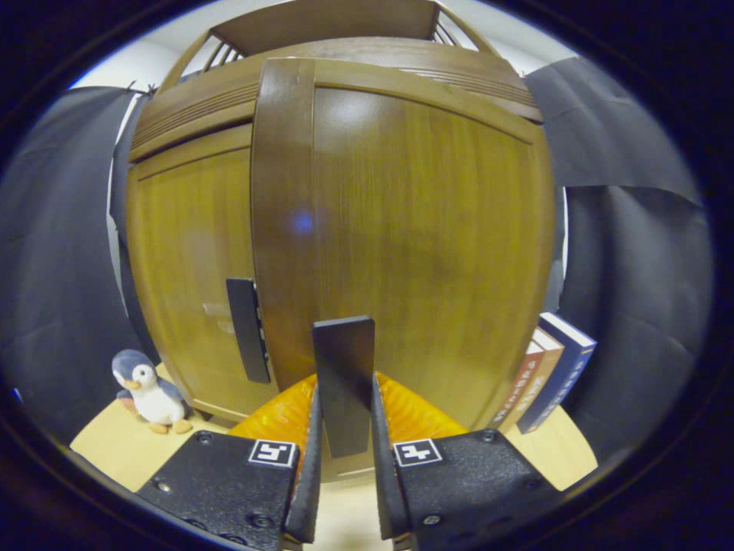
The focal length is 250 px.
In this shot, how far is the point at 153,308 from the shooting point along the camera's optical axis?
262 millimetres

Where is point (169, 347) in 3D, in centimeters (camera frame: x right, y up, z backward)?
(-31.9, -13.2, -28.4)

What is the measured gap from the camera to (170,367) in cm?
30.0

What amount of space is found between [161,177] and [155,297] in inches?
7.72

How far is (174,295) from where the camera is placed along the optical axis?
0.840ft

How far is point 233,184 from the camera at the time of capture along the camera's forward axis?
8.64 inches

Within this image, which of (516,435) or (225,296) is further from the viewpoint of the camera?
(516,435)

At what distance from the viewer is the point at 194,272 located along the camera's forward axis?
0.811 ft

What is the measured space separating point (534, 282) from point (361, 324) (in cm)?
20.9

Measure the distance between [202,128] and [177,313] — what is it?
0.283 metres

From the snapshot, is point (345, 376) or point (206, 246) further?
point (206, 246)

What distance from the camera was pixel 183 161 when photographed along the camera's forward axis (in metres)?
0.206

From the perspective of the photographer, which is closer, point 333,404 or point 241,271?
point 333,404

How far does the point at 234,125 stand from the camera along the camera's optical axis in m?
0.199

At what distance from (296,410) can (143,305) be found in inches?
14.18

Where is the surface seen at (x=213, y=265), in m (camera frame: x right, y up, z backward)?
(-0.179, 0.015, -0.245)

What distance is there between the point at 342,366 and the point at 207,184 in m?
0.262

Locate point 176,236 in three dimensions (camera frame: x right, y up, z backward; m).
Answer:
(-0.237, 0.059, -0.234)

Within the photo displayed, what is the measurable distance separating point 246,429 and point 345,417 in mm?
68

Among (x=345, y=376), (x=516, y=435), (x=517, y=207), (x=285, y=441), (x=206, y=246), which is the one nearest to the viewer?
(x=285, y=441)

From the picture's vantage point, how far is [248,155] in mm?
210

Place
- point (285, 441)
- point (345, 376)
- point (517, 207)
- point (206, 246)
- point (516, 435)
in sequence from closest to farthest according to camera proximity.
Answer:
1. point (285, 441)
2. point (345, 376)
3. point (517, 207)
4. point (206, 246)
5. point (516, 435)

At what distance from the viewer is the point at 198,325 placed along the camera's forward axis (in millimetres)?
268
